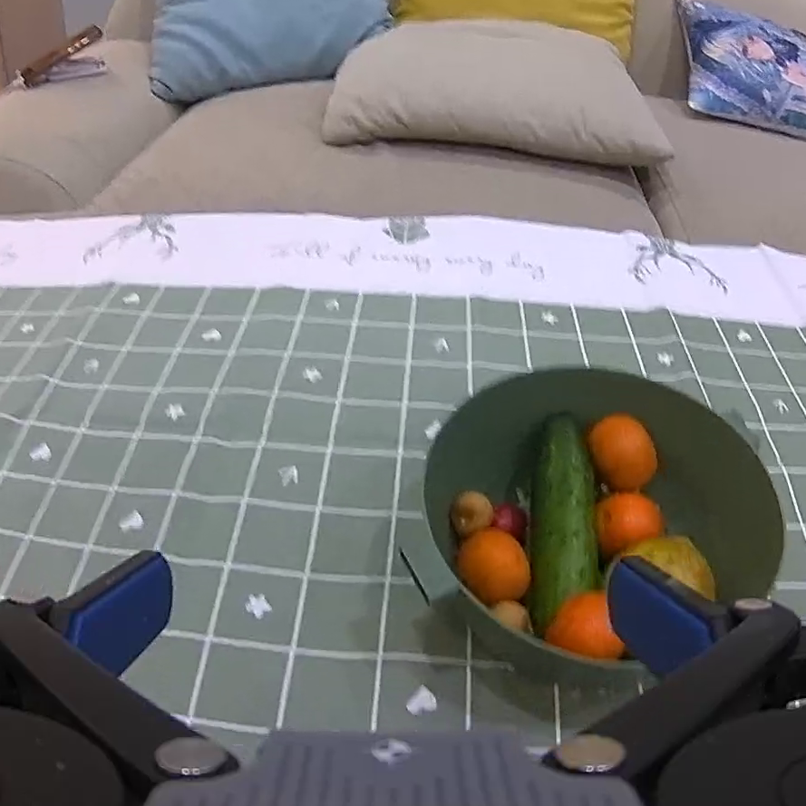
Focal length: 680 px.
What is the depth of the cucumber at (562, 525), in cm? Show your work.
Real size ≈ 3.5 cm
Opposite edges: (530, 524), (594, 527)
Size in pixels = √((594 − 530)² + (527 − 524)²) = 64 px
Distance from the camera = focal length × real size ÷ size in pixels = 680 × 3.5 ÷ 64 = 37.2 cm
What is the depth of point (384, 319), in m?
0.567
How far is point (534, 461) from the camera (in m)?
0.409
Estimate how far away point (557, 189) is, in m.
0.766
